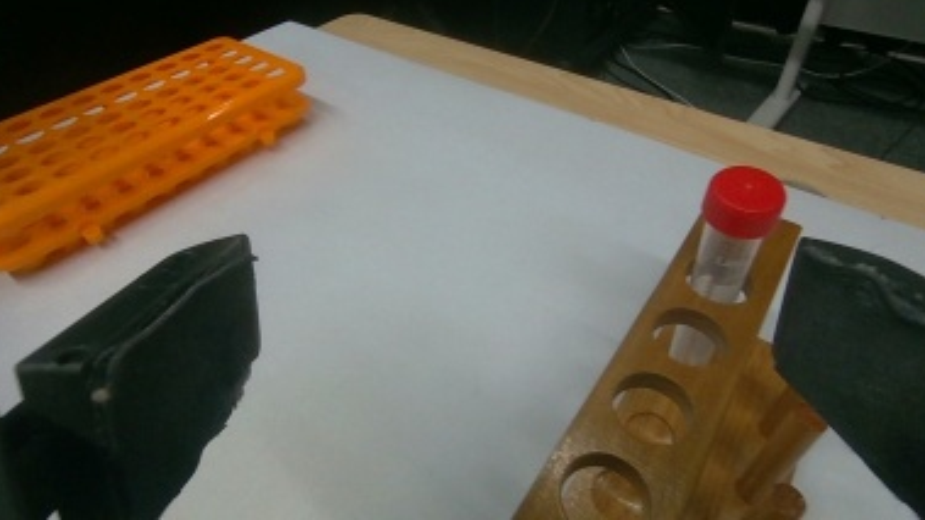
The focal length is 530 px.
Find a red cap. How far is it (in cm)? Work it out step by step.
Location: (743, 203)
Edges: (727, 235), (760, 169)
Size in pixels = sqrt((760 - 727)^2 + (235 - 169)^2) = 74 px
Real size: about 2.2 cm
Distance from the camera = focal length * real size / size in pixels = 530 * 2.2 / 74 = 15.8 cm
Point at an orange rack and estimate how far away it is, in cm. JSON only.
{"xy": [79, 162], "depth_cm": 33.6}
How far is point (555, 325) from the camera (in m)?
0.279
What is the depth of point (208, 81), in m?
0.411
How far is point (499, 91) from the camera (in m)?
0.467
